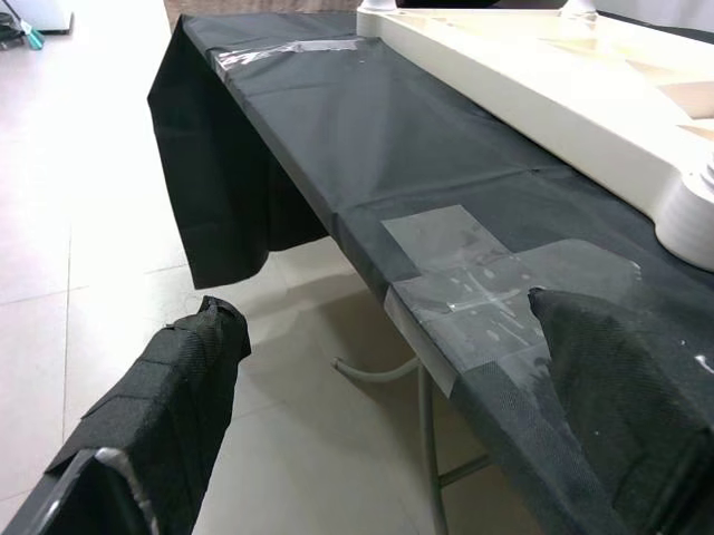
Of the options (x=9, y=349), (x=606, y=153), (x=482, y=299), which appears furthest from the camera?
(x=9, y=349)

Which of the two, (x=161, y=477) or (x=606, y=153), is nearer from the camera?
(x=161, y=477)

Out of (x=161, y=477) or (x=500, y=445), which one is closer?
(x=161, y=477)

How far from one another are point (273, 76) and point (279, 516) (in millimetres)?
704

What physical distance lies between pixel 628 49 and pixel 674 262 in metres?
0.448

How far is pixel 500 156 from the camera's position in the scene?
0.348 meters

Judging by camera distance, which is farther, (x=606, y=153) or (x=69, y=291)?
(x=69, y=291)

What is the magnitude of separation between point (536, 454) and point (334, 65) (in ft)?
1.504

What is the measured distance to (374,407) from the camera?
0.965 meters

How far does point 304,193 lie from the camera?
320mm

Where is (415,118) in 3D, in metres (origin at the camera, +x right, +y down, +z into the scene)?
(0.043, -0.131, 0.395)

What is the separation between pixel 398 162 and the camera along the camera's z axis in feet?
1.081

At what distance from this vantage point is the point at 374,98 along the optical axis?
42.8cm

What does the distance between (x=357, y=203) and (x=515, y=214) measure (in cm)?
9.8

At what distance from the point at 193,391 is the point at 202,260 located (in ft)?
2.966

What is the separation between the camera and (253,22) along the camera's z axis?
66.0cm

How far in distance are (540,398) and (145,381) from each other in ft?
0.488

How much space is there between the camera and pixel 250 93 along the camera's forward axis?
430mm

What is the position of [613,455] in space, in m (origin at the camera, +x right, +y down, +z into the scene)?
(0.040, 0.030, 0.074)

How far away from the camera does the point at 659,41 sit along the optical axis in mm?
608

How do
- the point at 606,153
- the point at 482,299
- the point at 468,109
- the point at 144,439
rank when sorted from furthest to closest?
the point at 468,109, the point at 606,153, the point at 482,299, the point at 144,439

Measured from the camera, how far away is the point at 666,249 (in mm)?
266

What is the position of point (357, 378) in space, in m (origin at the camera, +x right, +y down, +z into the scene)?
(-0.019, 0.239, 1.006)
